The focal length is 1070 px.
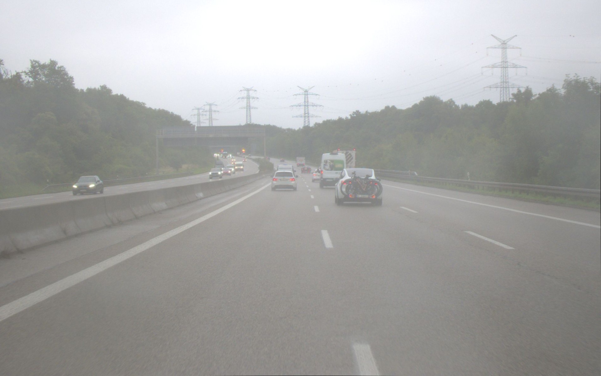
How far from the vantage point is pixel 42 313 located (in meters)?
11.3

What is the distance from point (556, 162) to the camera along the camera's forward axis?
6663 centimetres

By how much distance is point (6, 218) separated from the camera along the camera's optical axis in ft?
61.0

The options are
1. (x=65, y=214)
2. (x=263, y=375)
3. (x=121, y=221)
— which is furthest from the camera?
(x=121, y=221)

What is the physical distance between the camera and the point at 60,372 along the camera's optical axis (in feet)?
26.8

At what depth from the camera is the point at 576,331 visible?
1039cm

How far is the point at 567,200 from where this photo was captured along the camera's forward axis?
156 feet

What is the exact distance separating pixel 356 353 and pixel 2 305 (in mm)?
4845

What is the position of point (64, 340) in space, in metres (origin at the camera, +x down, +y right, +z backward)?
(1.40, -2.11, -9.67)

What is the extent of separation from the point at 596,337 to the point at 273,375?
3.47 metres

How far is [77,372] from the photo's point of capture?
808 centimetres

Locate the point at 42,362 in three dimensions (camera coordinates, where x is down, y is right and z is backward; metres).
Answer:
(1.41, -2.05, -8.58)

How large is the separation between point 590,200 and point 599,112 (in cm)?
1576

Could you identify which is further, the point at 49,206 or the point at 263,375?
the point at 49,206

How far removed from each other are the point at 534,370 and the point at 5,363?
414 centimetres

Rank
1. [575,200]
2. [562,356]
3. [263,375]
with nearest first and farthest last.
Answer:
[263,375], [562,356], [575,200]

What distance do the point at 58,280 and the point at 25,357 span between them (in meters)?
5.89

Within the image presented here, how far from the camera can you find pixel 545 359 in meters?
8.80

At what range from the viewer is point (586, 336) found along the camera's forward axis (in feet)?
33.3

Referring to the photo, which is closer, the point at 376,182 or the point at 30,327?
the point at 30,327

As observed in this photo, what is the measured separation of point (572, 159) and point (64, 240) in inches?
1812

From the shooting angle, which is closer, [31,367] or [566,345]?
[31,367]

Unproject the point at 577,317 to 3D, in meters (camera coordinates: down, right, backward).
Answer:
(1.41, 2.98, -11.42)
